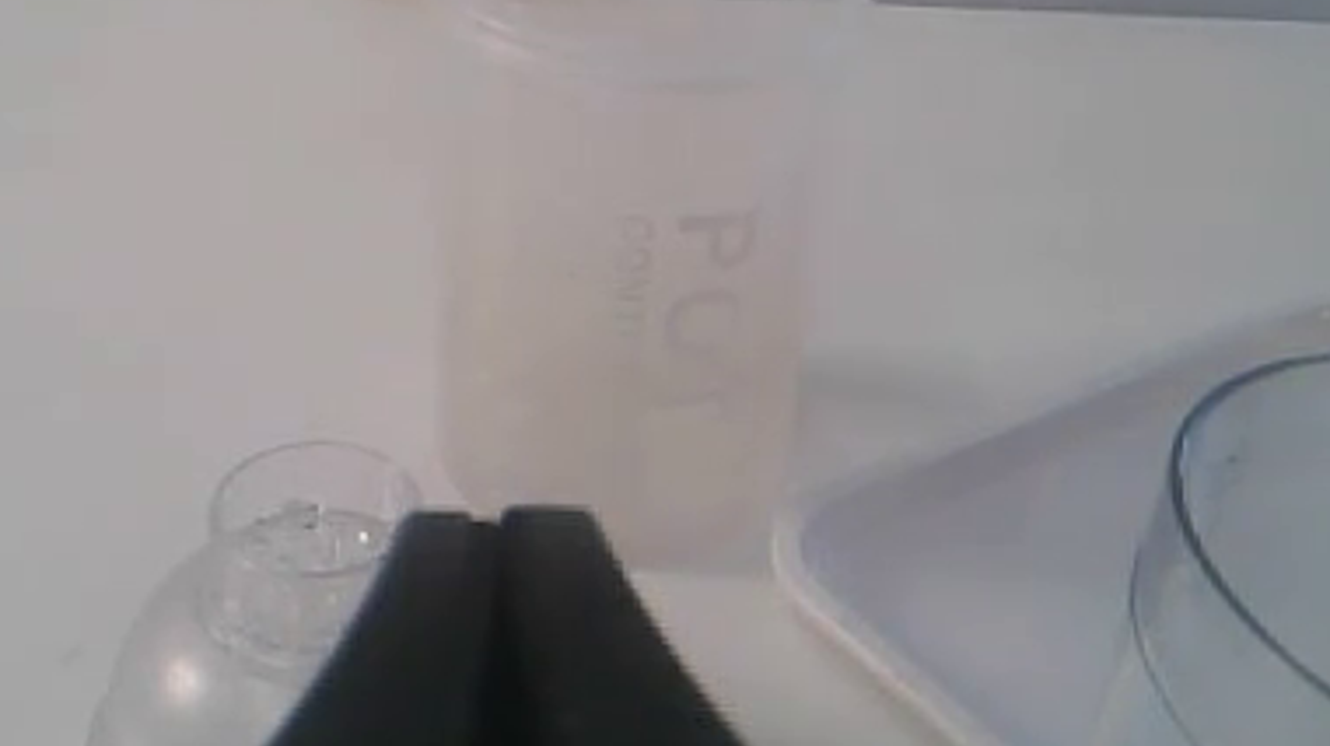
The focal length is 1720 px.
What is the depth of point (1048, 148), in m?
0.597
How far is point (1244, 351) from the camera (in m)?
0.490
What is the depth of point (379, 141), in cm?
57.8
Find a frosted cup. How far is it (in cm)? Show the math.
Location: (638, 40)
Endpoints: (440, 188), (806, 250)
Apparent span = sqrt((806 - 440)**2 + (250 - 188)**2) = 371 px
Real span ~ 8.2 cm
Distance from the camera = focal length * real span / apparent span = 1720 * 8.2 / 371 = 38.0 cm
